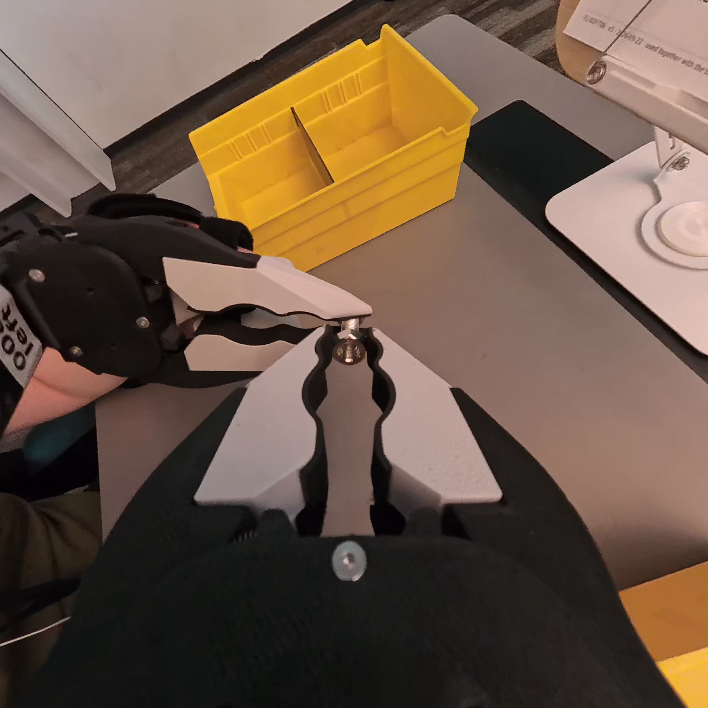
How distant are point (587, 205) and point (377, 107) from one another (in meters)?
0.31

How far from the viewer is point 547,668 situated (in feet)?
0.13

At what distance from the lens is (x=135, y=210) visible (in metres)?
0.15

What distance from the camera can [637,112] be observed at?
0.633 ft

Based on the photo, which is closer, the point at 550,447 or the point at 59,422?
the point at 550,447

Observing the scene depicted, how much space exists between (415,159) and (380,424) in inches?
11.99

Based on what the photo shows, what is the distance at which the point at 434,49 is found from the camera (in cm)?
48.8

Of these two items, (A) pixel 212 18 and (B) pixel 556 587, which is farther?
(A) pixel 212 18

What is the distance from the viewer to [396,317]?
331mm

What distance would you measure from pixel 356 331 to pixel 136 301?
10.5 cm

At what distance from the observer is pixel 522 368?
0.28 meters

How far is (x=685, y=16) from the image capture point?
0.17 m

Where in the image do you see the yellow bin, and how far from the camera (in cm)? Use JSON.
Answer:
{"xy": [344, 165], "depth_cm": 43.7}

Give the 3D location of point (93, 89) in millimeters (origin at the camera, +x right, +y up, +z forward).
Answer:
(-1632, 1655, 1861)

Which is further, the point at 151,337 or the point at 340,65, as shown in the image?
the point at 340,65

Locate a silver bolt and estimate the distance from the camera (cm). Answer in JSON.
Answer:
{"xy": [350, 325], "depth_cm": 15.8}

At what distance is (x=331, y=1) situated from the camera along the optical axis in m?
2.01

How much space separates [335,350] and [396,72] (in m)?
0.43

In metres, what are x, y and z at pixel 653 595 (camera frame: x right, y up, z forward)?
(0.186, -0.150, 0.185)
